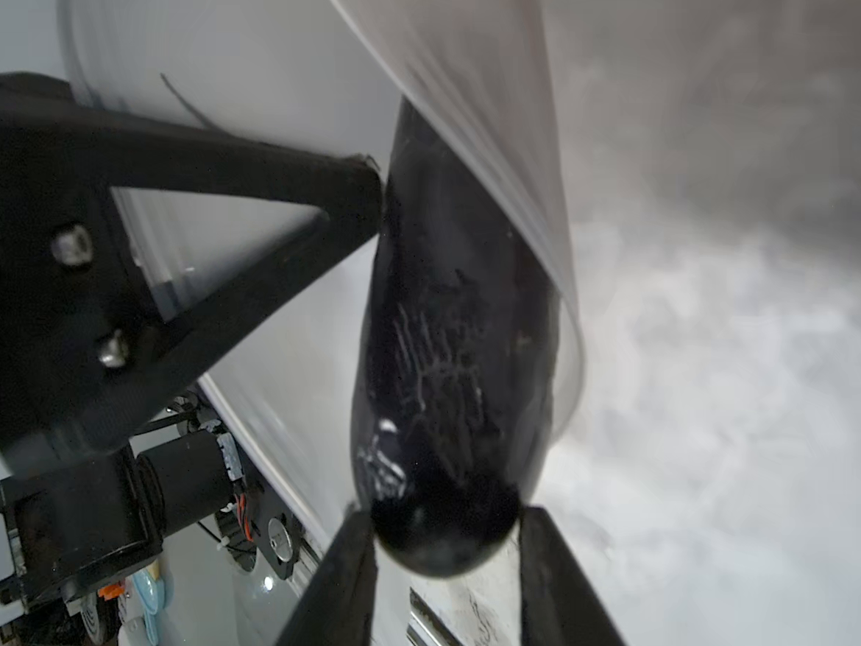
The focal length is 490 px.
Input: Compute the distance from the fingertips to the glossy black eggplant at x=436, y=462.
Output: About 0.8 inches.
